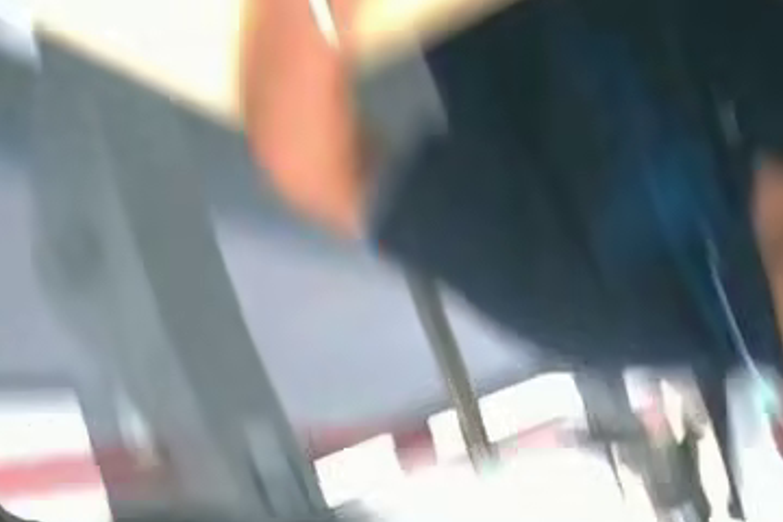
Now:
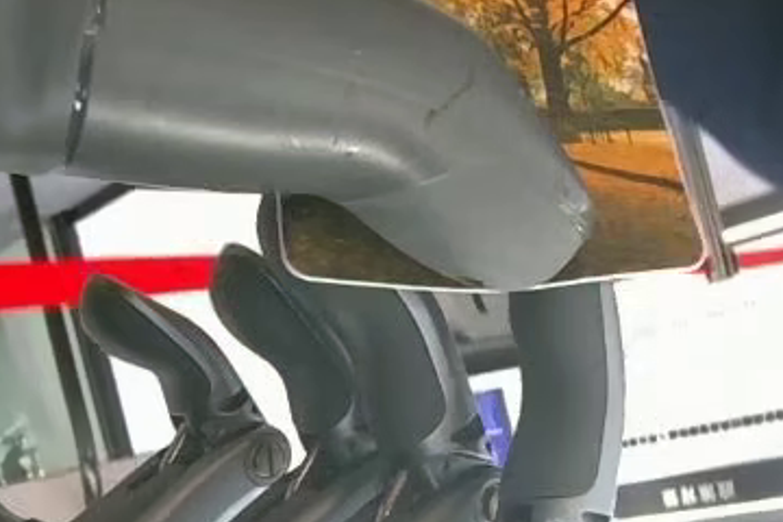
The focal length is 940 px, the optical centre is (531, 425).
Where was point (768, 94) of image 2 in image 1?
[526, 276]
